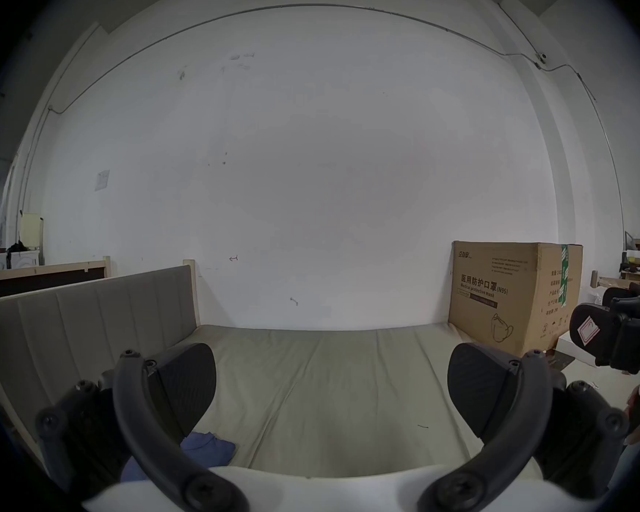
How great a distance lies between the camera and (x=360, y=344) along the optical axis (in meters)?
0.922

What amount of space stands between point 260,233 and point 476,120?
166.1 cm

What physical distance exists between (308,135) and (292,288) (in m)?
0.852

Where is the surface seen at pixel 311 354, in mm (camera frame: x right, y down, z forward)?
(-40, 423, 837)

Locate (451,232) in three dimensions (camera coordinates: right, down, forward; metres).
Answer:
(0.776, -0.135, 1.072)

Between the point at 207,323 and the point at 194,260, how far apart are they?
38.1 centimetres

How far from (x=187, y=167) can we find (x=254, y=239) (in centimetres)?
66.0

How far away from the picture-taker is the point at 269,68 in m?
1.004

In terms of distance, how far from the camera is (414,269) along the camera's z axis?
3.585ft

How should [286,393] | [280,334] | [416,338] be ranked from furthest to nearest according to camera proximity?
[280,334] → [416,338] → [286,393]

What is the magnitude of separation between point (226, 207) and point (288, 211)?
35.6cm

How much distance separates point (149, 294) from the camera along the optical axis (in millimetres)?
687

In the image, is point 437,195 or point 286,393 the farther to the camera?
point 437,195

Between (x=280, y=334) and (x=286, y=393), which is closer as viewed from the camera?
(x=286, y=393)

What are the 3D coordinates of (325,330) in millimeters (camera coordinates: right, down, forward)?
(28, 409, 1094)

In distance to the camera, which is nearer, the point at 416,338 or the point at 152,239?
the point at 416,338

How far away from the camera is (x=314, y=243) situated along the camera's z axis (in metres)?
1.085

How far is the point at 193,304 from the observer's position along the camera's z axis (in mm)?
1043

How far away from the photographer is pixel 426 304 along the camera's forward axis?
1106mm

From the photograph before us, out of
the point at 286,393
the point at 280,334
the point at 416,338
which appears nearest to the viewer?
the point at 286,393

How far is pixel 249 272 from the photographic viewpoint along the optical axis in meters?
1.099

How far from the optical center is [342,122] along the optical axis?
3.385ft

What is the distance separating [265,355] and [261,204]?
74.7 cm
